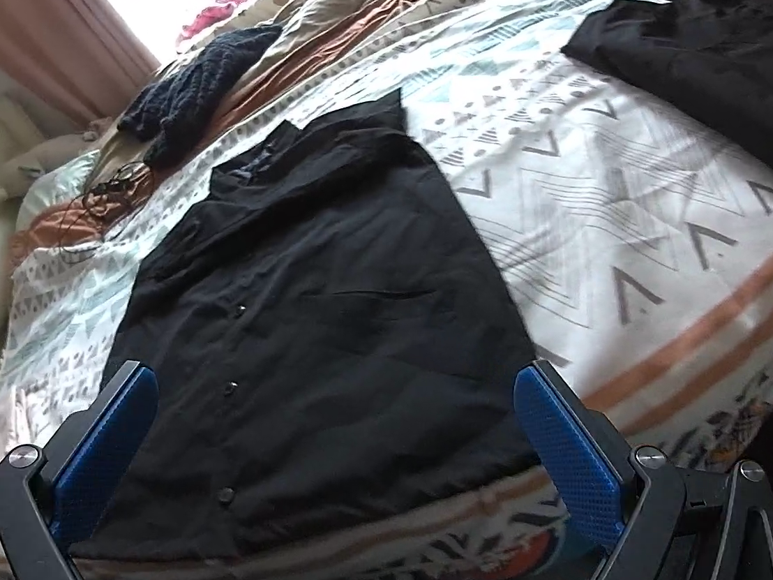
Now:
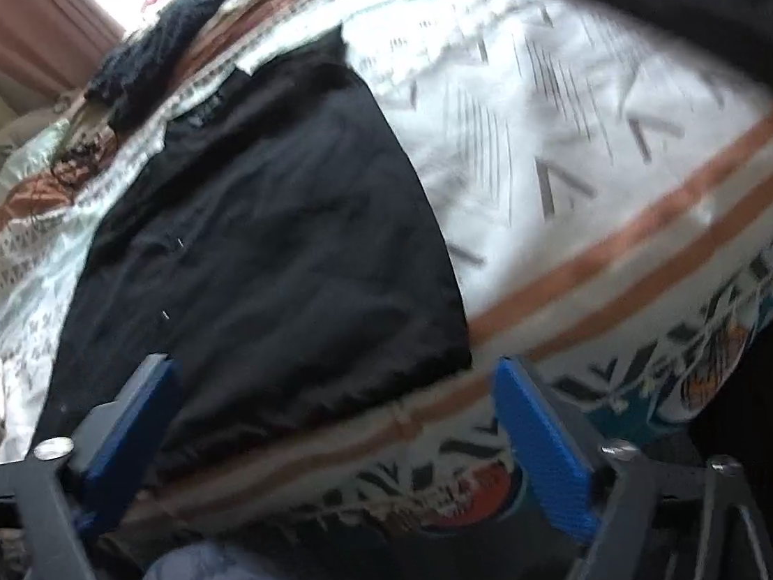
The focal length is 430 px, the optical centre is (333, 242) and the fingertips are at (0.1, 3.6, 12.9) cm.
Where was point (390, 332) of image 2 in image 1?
[486, 426]
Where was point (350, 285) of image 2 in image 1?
[442, 379]
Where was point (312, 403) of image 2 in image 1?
[411, 489]
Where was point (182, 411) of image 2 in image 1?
[262, 485]
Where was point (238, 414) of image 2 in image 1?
[332, 495]
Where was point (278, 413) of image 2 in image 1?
[376, 497]
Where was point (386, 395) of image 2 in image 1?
[481, 482]
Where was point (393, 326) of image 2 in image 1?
[489, 421]
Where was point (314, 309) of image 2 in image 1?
[405, 398]
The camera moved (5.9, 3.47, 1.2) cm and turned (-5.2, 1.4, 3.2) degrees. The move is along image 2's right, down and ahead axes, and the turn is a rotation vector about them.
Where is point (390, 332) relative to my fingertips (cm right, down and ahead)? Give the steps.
Same point in image 1: (486, 426)
Lens distortion: too large to triangulate
Depth ≈ 22.2 cm
Right of the camera = (x - centre x) × depth / focal length = (390 - 333) × 22.2 / 430 = 2.9 cm
Down from the camera = (y - centre y) × depth / focal length = (332 - 242) × 22.2 / 430 = 4.6 cm
Offset = (right, down, depth) - fingertips = (2.9, 4.6, 22.2) - (0.1, 3.6, 12.9) = (2.8, 1.0, 9.3) cm
Between the fingers? no
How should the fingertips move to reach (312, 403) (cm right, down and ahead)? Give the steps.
Same point in image 1: (411, 489)
Lens distortion: too large to triangulate
Depth ≈ 22.1 cm
Right of the camera ≈ -1.1 cm
Down from the camera ≈ 8.7 cm
Offset = (right, down, depth) - fingertips = (-1.1, 8.7, 22.1) - (0.1, 3.6, 12.9) = (-1.2, 5.1, 9.2) cm
Between the fingers? no
